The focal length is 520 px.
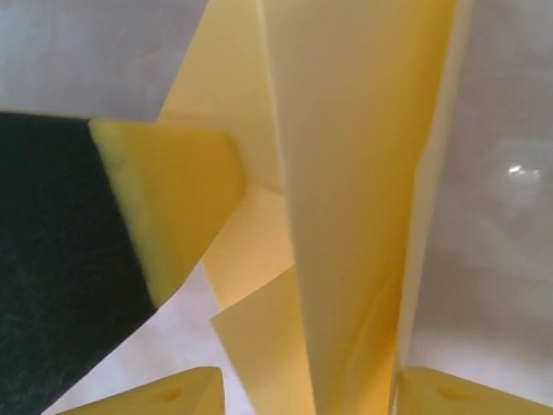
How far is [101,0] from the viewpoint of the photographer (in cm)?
15.7

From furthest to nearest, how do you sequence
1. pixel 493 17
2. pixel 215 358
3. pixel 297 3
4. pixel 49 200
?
pixel 215 358
pixel 297 3
pixel 493 17
pixel 49 200

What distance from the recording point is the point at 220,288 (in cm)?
14.6

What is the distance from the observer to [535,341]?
0.106m

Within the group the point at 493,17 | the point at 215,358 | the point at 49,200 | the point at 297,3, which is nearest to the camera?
the point at 49,200

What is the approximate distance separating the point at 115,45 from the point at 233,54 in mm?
43

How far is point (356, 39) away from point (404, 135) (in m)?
0.025

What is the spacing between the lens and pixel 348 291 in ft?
0.395

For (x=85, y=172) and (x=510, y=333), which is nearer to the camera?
(x=85, y=172)

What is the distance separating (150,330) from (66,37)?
0.096 meters

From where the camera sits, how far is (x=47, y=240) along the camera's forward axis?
3.06 inches

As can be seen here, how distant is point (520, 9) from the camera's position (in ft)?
0.330

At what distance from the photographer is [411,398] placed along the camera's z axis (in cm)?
8.1

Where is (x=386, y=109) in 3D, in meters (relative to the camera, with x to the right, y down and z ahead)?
(0.025, -0.022, 0.115)

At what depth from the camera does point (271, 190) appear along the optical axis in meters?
0.134

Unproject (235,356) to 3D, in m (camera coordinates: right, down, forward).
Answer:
(-0.011, 0.042, 0.145)

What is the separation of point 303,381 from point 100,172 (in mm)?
77

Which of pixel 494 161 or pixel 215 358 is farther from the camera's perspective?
pixel 215 358

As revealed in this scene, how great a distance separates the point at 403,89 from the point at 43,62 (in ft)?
0.402

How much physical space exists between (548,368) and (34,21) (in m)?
0.180

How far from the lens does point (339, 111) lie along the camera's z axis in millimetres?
121

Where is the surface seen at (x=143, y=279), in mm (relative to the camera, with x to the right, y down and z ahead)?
(-22, 12, 88)

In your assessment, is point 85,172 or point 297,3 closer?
point 85,172
